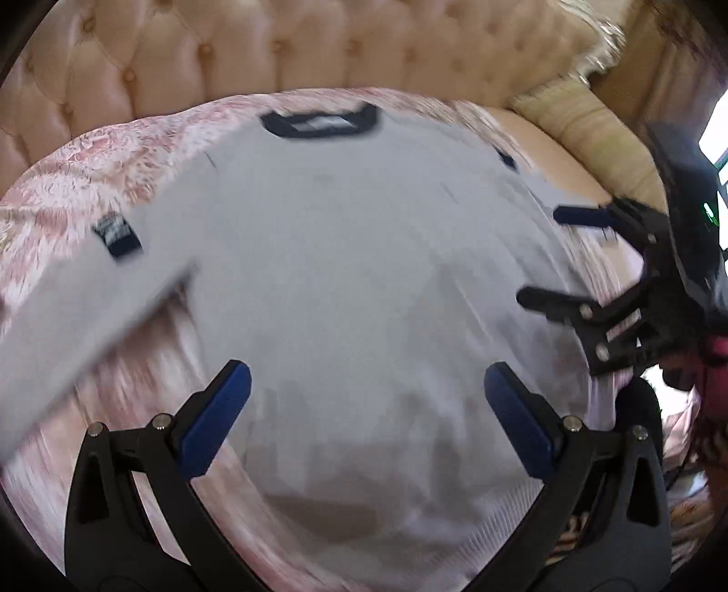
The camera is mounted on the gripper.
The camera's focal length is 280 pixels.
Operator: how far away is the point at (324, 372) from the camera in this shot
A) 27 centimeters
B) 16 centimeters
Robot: B
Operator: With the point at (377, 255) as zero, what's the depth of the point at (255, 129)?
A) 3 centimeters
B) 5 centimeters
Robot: B
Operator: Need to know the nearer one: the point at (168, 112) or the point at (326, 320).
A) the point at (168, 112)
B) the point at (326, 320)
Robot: B
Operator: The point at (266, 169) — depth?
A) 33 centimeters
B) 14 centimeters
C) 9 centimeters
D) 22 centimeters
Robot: D
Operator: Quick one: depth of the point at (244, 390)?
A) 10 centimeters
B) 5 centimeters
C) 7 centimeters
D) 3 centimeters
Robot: A
